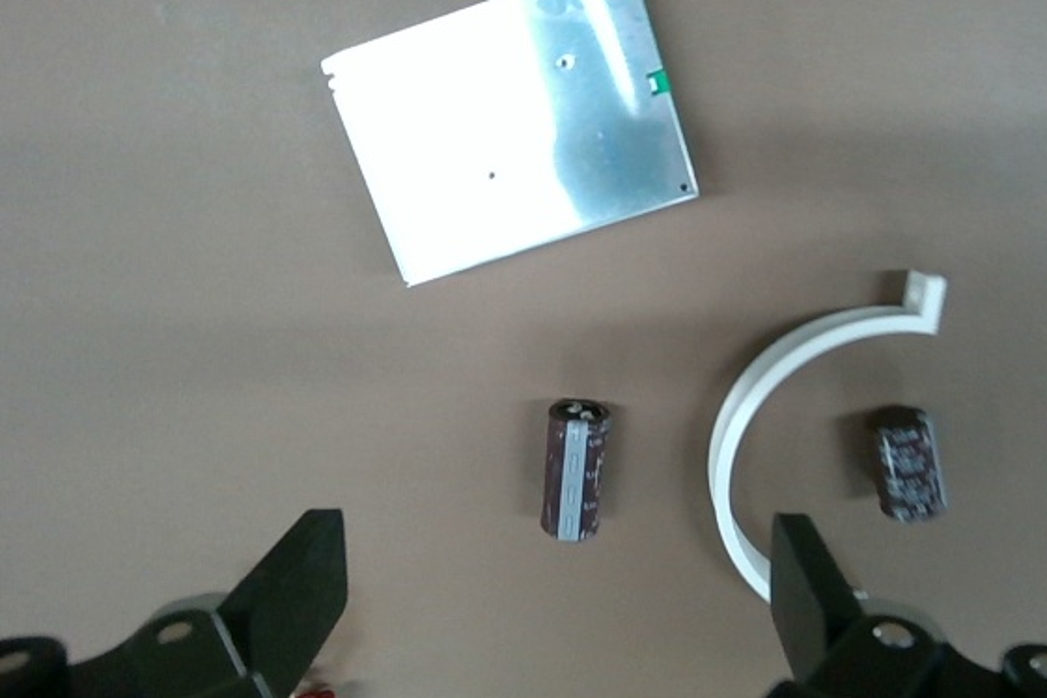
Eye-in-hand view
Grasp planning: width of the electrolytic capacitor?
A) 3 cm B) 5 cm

A) 3 cm

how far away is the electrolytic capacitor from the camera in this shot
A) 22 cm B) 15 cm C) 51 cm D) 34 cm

D) 34 cm

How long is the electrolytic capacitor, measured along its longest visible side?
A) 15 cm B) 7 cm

B) 7 cm

